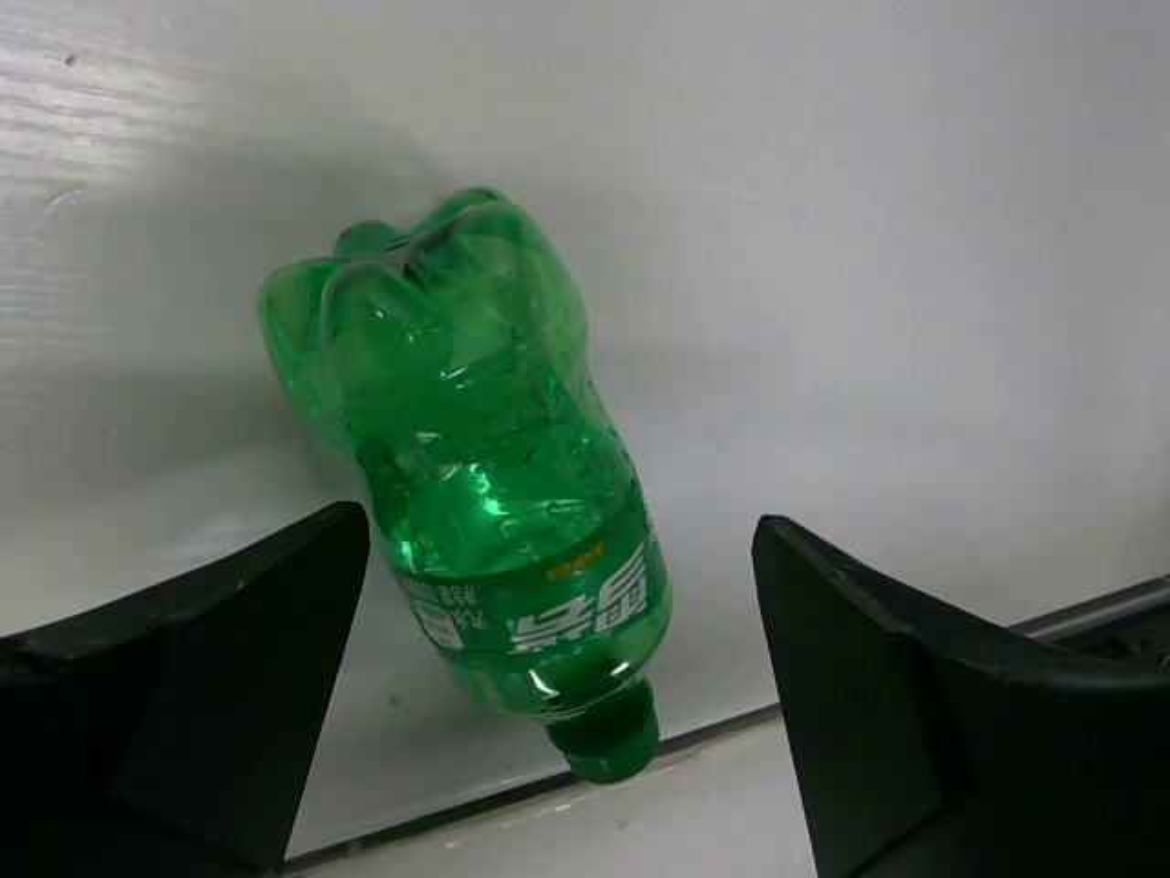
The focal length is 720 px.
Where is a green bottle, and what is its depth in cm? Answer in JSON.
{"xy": [503, 531], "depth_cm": 14.1}
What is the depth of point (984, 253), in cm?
27.2
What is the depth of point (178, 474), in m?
0.159
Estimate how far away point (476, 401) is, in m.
0.133
